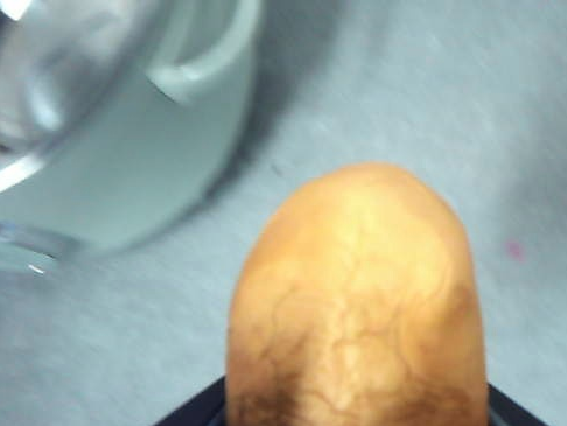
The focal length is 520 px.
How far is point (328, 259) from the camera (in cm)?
8.6
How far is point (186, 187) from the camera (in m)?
0.305
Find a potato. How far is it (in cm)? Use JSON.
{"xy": [358, 362], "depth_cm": 8.1}
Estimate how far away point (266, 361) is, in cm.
8.6
